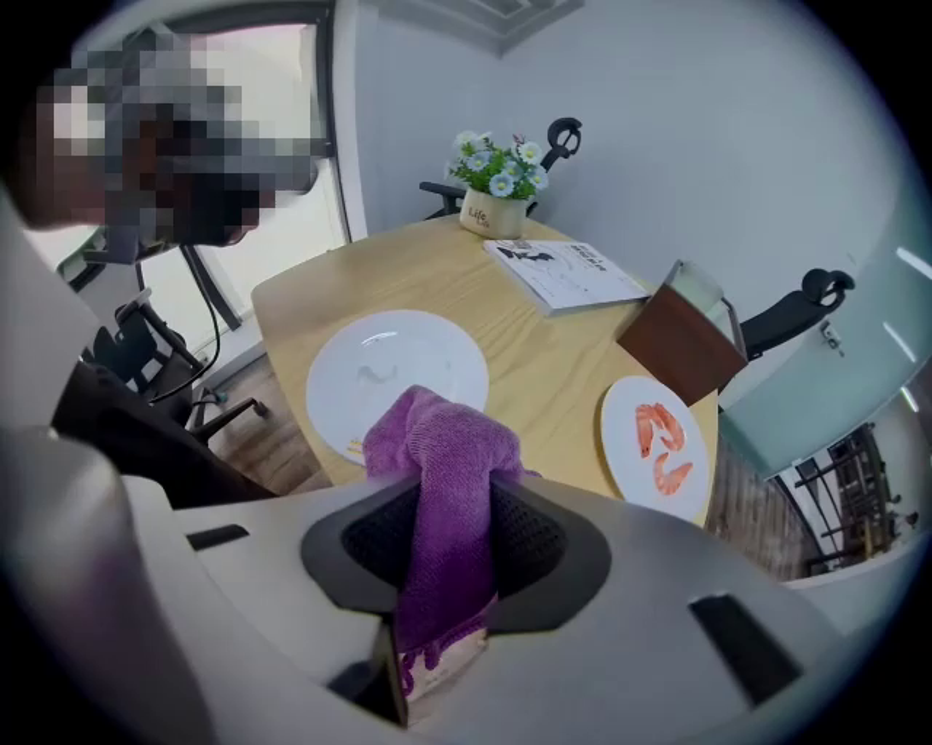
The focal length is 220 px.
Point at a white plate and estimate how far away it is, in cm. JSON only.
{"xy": [386, 352], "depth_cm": 19.9}
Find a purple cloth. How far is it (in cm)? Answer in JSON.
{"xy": [431, 435], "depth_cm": 10.1}
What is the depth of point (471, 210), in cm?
36.1
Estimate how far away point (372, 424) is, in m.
0.160
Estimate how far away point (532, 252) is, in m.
0.343
